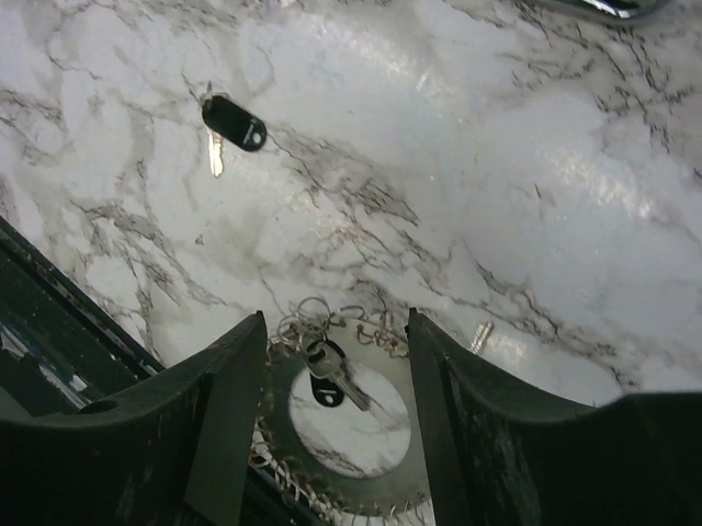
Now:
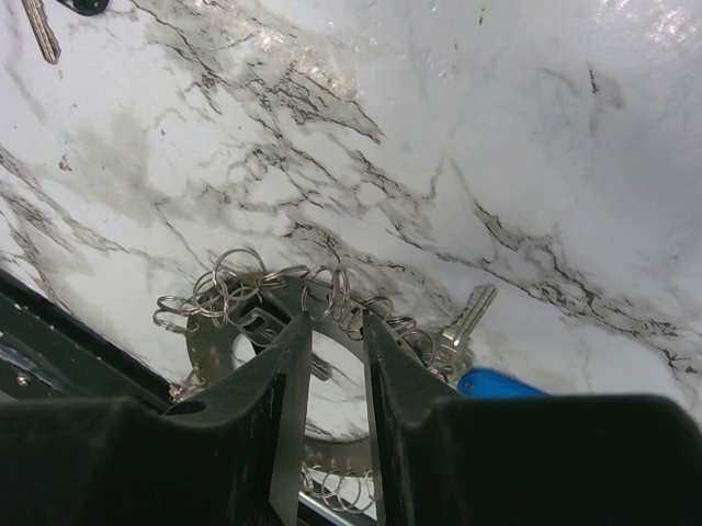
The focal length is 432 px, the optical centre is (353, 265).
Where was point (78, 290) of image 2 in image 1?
[174, 339]
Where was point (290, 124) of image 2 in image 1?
[362, 214]
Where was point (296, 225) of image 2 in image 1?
[358, 280]
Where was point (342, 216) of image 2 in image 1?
[390, 273]
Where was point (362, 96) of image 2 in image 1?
[408, 198]
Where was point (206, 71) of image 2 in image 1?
[314, 183]
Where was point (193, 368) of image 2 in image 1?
hidden
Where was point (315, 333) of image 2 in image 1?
[360, 366]
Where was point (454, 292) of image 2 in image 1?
[464, 327]
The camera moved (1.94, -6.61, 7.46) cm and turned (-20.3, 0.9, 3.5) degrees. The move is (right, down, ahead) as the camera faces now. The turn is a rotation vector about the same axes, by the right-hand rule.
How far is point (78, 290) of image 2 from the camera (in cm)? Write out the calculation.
Same point in image 1: (174, 339)
Lens distortion: small
Without the rotation = (174, 339) rotated by (20.3, -0.9, -3.5) degrees = (166, 196)
Parallax in y = 196 − 290 = -94 px
Pixels from centre = 196 − 265 = -69 px
Depth = (focal length × move down − pixels from centre × move ahead) ÷ parallax = (432 × (-6.61) − (-69) × 7.46) ÷ (-94) = (-2855.52 − (-514.74)) ÷ (-94) = -2340.78 ÷ (-94) = 24.9 cm
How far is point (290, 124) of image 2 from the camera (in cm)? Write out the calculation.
Same point in image 1: (362, 214)
Lens distortion: small
Without the rotation = (362, 214) rotated by (20.3, -0.9, -3.5) degrees = (347, 44)
Parallax in y = 44 − 124 = -80 px
Pixels from centre = 44 − 265 = -221 px
Depth = (focal length × move down − pixels from centre × move ahead) ÷ parallax = (432 × (-6.61) − (-221) × 7.46) ÷ (-80) = (-2855.52 − (-1648.66)) ÷ (-80) = -1206.86 ÷ (-80) = 15.1 cm
